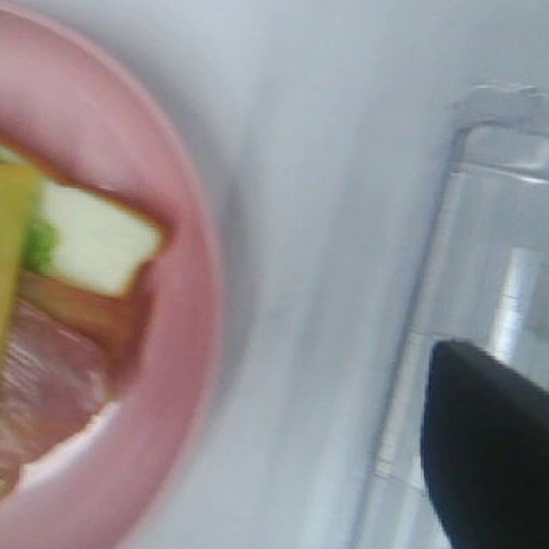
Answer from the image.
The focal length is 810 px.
- fingers-to-plate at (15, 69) vertical offset, gripper frame: Up by 0.6 in
- the plate side relative to gripper (left/right): Left
- remaining TCP advance to the plate: 6.8 in
